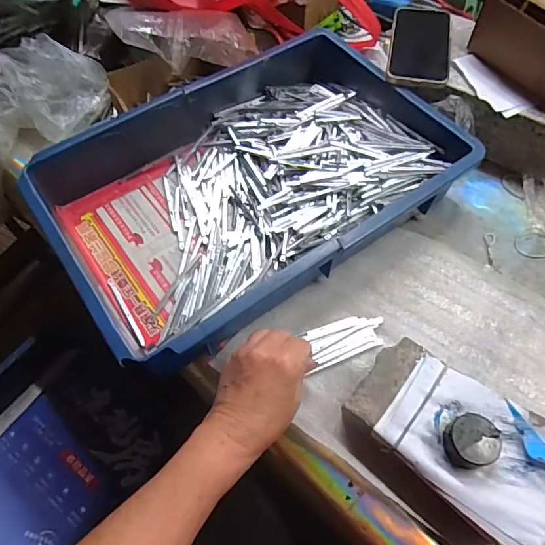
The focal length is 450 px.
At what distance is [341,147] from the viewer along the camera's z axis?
0.532 meters

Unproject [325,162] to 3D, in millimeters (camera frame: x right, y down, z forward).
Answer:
(61, -128, 521)

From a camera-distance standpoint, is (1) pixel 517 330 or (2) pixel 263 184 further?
(2) pixel 263 184

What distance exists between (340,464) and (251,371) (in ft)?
0.422

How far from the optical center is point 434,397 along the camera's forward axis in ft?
1.247

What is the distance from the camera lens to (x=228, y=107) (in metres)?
0.569

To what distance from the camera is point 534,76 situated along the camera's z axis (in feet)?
1.636

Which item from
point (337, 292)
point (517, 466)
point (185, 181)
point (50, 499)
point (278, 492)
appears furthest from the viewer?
point (50, 499)

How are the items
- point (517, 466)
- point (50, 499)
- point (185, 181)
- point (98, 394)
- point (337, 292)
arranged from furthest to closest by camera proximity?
1. point (98, 394)
2. point (50, 499)
3. point (185, 181)
4. point (337, 292)
5. point (517, 466)

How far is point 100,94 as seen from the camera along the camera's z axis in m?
0.629

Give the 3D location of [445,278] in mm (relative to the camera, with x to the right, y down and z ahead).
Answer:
(184, 7, 478)

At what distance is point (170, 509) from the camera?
0.298 m

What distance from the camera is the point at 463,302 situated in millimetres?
466

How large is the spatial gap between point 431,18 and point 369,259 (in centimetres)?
33.4

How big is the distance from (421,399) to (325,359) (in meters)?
0.098

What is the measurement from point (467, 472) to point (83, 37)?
2.443ft

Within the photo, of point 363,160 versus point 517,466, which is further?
point 363,160

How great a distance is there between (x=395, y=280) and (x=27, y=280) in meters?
0.815

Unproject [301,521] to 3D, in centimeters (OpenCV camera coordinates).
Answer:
(2.7, 23.1, 41.7)

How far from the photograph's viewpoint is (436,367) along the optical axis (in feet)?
1.288

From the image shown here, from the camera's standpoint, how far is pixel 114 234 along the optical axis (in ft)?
1.674

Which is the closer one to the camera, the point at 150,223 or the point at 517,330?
the point at 517,330

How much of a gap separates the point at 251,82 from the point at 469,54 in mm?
268
